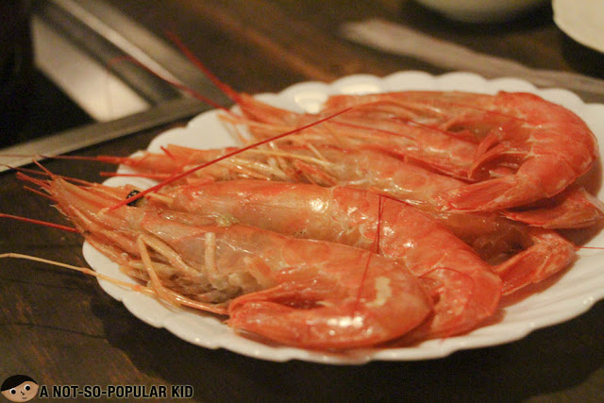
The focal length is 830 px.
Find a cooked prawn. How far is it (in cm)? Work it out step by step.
Location: (254, 274)
Edge pixels: (44, 186), (421, 322)
Size in pixels = √((421 − 44)² + (322 − 186)²) = 401 px
Real size ≈ 13.6 cm
Distance from the camera = focal length × real size / size in pixels = 830 × 13.6 / 401 = 28.1 cm
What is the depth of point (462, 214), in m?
0.307
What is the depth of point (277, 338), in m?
0.260
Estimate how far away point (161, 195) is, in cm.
31.3
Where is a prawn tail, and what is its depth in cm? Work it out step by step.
Location: (330, 312)
Edge pixels: (230, 316), (430, 310)
Size in pixels = √((430 − 230)² + (316 − 310)²) = 200 px
Real size ≈ 6.3 cm
Distance from the camera = focal length × real size / size in pixels = 830 × 6.3 / 200 = 26.1 cm
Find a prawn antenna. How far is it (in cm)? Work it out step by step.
Location: (220, 159)
Edge pixels: (109, 208), (350, 108)
Size in pixels = √((350 − 109)² + (208 − 108)²) = 261 px
Real size ≈ 9.6 cm
Distance from the camera = focal length × real size / size in pixels = 830 × 9.6 / 261 = 30.5 cm
